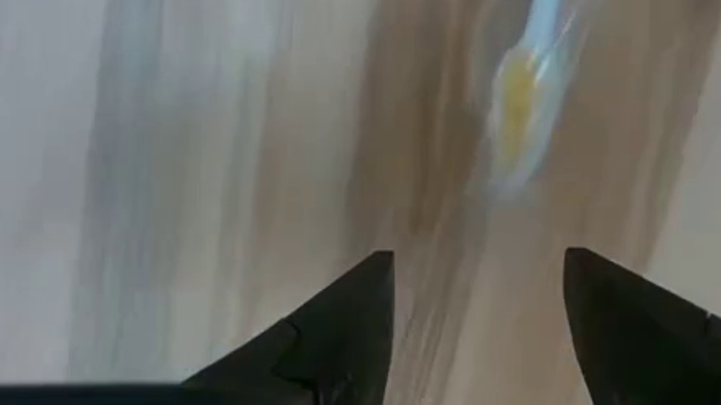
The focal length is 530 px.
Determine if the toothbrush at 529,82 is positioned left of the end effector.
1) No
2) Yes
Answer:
1
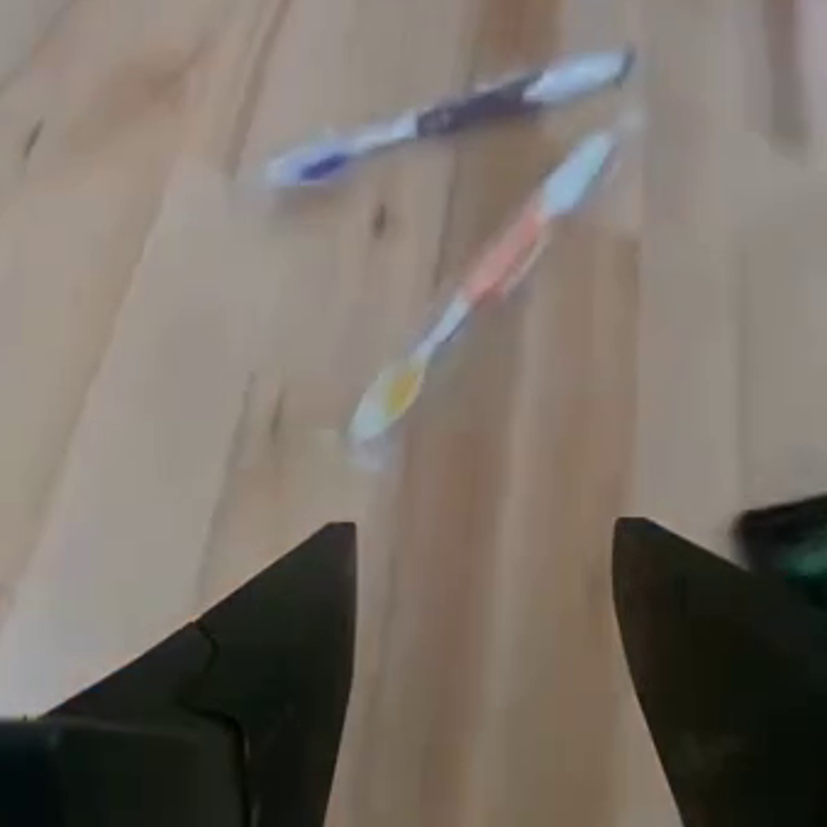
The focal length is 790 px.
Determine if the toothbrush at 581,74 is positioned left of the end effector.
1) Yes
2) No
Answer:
2
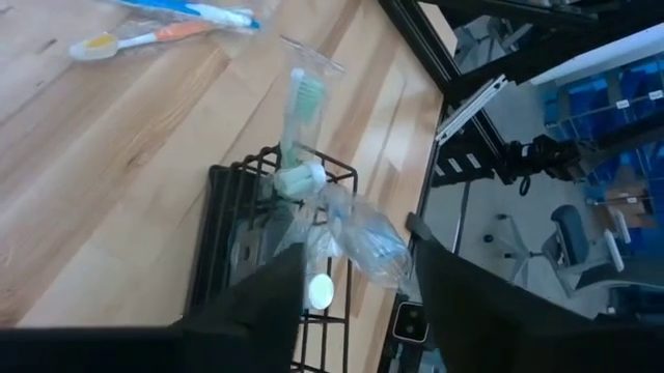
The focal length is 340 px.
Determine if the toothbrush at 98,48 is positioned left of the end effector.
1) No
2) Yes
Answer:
2
